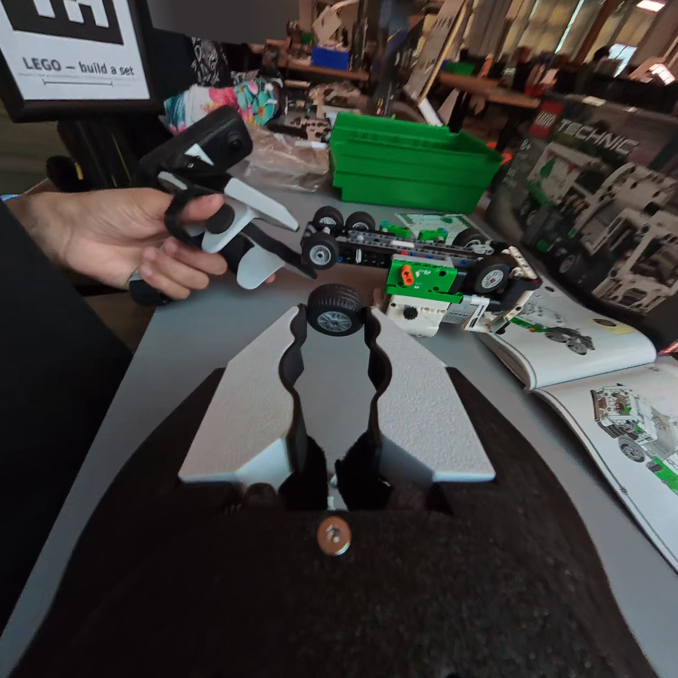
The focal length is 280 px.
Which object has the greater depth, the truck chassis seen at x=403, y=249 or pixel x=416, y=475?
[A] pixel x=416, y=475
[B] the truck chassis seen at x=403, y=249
B
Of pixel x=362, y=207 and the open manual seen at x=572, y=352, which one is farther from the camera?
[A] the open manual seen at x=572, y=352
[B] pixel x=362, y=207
B
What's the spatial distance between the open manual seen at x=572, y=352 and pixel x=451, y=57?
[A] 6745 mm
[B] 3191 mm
A
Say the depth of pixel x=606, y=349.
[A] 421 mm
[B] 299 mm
B
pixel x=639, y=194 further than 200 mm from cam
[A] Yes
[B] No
A
